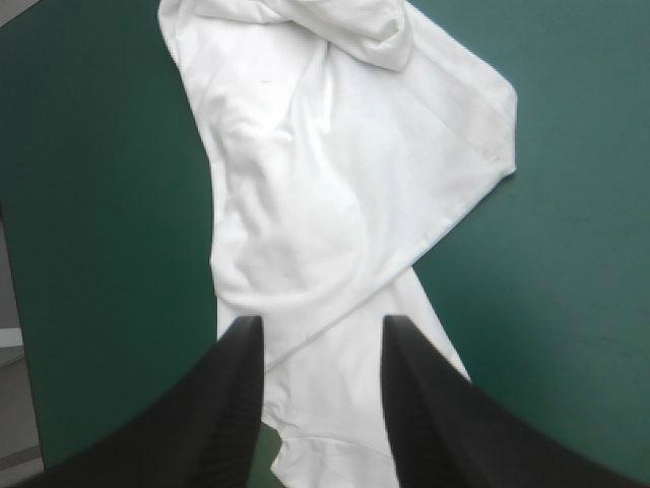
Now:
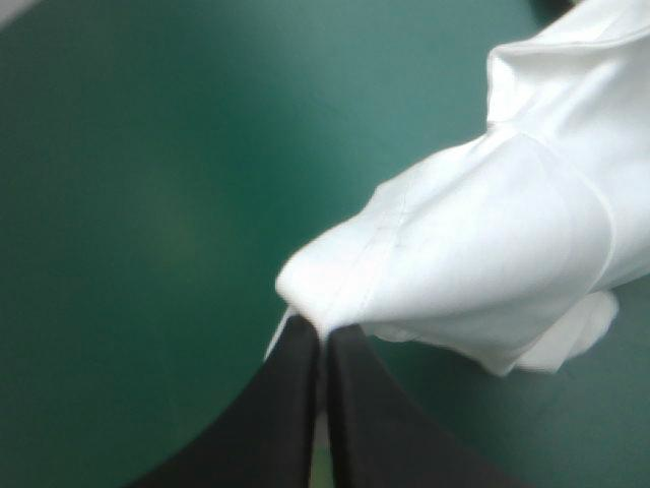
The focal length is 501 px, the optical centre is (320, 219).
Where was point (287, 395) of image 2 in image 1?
on the gripper
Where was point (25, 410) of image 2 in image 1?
[88, 384]
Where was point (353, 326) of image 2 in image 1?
on the gripper
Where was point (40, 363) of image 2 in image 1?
[103, 339]
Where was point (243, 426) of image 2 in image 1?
on the gripper
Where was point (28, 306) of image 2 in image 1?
[94, 280]
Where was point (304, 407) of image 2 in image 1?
on the gripper
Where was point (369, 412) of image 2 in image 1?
on the gripper
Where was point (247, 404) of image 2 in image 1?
on the gripper
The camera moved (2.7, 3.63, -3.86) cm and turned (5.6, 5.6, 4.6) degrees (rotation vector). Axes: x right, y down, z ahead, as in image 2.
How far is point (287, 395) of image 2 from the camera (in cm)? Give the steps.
Same point in image 1: it moves with the camera, so can't triangulate
Depth ≈ 8.1 cm
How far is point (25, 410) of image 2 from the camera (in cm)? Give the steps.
Same point in image 1: (88, 384)
Lens distortion: small
Corrected for the turn = (88, 384) rotated by (-5.6, -5.6, -4.6) degrees = (32, 473)
Shift in y = 473 - 410 = 63 px
Pixels from centre = 473 - 219 = 254 px
Depth = (focal length · move down - pixels from centre · move ahead) / shift = (501 · 3.63 - 254 · (-3.86)) / 63 = (1818.63 - (-980.44)) / 63 = 2799.07 / 63 = 44.4 cm
